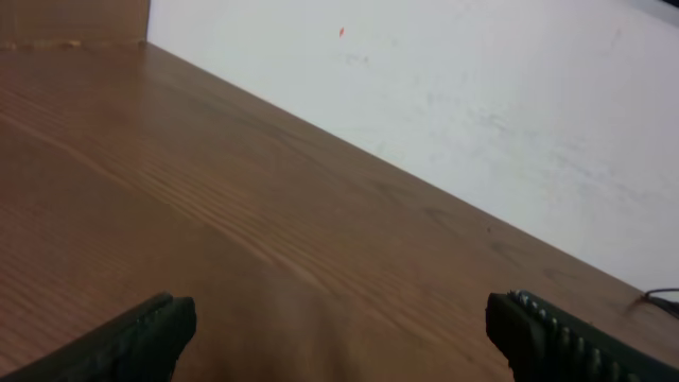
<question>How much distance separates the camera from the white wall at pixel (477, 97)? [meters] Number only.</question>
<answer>0.546</answer>
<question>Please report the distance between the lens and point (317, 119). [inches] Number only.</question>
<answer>24.8</answer>
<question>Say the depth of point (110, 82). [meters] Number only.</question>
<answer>0.479</answer>
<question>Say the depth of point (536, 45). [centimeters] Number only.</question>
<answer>49.8</answer>
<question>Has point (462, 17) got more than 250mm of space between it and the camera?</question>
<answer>yes</answer>
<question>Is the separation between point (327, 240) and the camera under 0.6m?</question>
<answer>yes</answer>
